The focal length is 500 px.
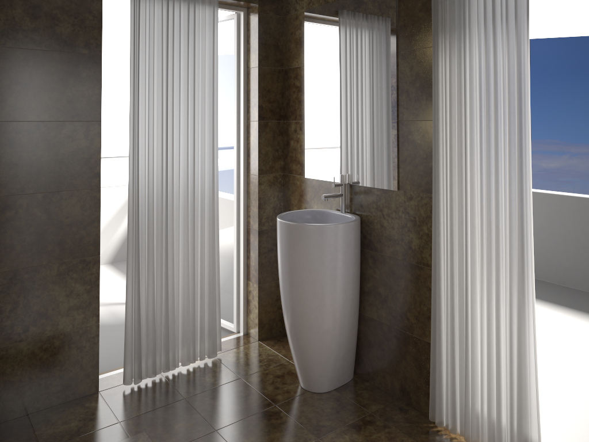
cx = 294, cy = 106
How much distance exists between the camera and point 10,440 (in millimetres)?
2223

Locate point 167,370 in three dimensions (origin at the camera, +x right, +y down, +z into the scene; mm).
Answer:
(-712, 1477, 2779)

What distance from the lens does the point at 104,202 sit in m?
5.06

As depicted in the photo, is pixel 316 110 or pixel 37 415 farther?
pixel 316 110

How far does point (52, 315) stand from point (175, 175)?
92cm

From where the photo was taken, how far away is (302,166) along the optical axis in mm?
3209

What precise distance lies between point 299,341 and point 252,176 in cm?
109

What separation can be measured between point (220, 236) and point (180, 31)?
149 centimetres

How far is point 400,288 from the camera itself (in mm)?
2548

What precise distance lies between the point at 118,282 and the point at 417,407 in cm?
301

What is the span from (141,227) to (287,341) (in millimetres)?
1263

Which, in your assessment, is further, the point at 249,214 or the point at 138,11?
the point at 249,214

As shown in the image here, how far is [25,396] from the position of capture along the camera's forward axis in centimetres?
242

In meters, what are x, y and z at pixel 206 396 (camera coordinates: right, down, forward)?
(-0.46, 1.50, 2.58)

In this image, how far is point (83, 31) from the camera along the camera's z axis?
2620 millimetres

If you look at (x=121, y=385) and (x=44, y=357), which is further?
(x=121, y=385)

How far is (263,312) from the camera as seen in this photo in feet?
10.7

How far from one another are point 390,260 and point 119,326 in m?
2.11

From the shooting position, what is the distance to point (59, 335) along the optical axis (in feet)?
8.25

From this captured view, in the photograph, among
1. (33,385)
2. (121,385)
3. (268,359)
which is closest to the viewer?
(33,385)

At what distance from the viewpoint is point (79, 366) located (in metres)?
2.57

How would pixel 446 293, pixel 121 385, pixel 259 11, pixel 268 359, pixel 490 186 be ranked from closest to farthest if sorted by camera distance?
1. pixel 490 186
2. pixel 446 293
3. pixel 121 385
4. pixel 268 359
5. pixel 259 11

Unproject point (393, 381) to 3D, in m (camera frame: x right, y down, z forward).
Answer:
(0.51, 1.42, 2.57)
